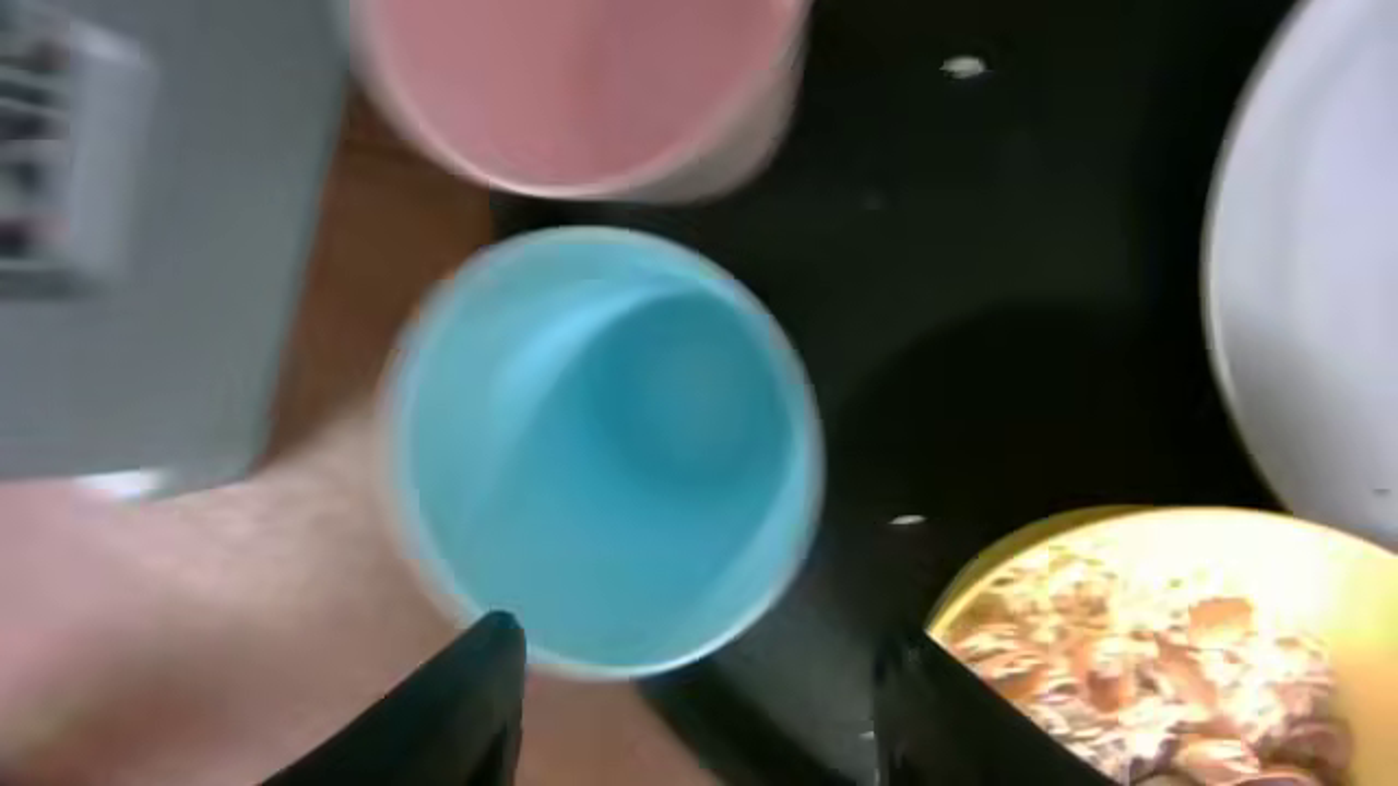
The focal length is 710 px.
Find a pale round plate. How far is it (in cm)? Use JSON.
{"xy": [1302, 210], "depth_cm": 16.5}
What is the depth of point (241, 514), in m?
0.251
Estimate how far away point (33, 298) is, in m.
0.162
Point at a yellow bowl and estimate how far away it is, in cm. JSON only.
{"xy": [1313, 575], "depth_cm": 15.0}
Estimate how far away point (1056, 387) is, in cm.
18.3
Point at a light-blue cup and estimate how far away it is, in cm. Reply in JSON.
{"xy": [608, 450], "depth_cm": 18.2}
